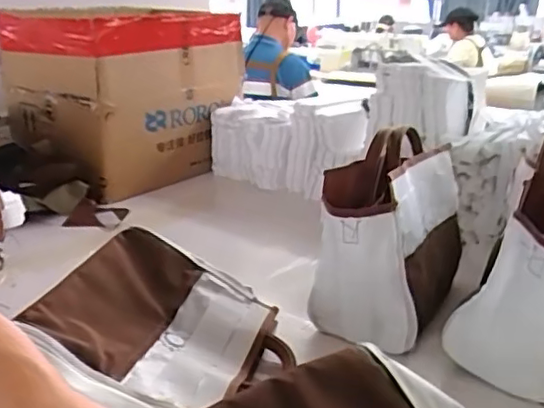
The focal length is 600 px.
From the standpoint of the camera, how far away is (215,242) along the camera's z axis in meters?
1.00

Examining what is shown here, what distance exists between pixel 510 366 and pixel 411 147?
287 millimetres

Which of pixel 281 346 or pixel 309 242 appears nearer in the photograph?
pixel 281 346

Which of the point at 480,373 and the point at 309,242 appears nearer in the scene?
the point at 480,373

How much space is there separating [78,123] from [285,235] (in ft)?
1.44

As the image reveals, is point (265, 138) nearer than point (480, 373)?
No

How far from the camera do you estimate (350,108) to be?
1158 millimetres

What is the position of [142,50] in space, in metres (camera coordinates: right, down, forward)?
(-0.246, -0.292, 1.135)

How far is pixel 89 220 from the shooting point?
3.465ft

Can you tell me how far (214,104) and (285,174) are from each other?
22.0 centimetres

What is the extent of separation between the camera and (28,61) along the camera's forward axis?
3.747 ft

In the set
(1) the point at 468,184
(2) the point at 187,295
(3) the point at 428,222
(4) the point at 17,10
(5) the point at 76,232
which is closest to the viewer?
(2) the point at 187,295

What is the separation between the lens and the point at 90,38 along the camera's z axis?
104.7cm

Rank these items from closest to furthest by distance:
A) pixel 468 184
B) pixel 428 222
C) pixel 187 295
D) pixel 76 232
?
pixel 187 295, pixel 428 222, pixel 468 184, pixel 76 232

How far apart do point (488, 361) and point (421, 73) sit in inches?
20.53

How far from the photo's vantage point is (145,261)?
0.69 meters

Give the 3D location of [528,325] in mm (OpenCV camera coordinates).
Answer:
(245, 116, 568)

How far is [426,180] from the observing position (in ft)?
2.46

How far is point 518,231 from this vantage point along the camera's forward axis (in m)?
0.56

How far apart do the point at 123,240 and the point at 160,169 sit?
53.2cm

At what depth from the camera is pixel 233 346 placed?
62.8 centimetres

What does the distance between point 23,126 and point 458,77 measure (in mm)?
828

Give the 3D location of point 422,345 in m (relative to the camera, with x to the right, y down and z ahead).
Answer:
(0.180, 0.169, 0.714)
